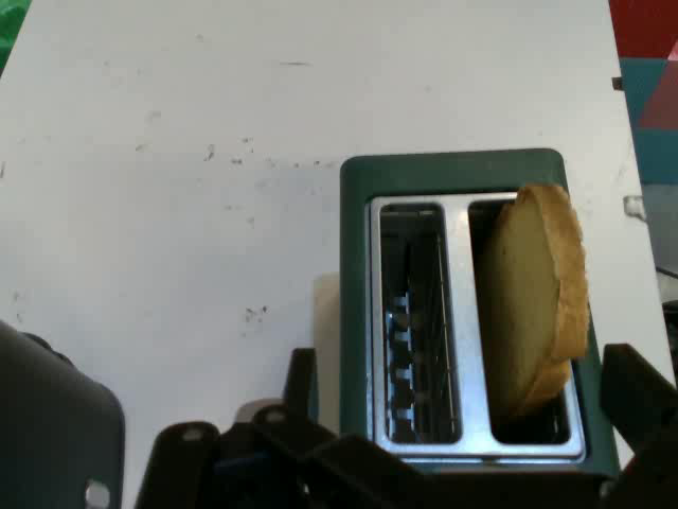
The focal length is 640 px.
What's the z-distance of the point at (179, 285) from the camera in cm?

52.5 centimetres.

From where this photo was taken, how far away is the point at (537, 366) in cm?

29.0 centimetres.

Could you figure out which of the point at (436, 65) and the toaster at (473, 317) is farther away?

The point at (436, 65).

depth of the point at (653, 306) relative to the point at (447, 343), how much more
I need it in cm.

15.3 centimetres.

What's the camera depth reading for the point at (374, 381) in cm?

31.0 centimetres.

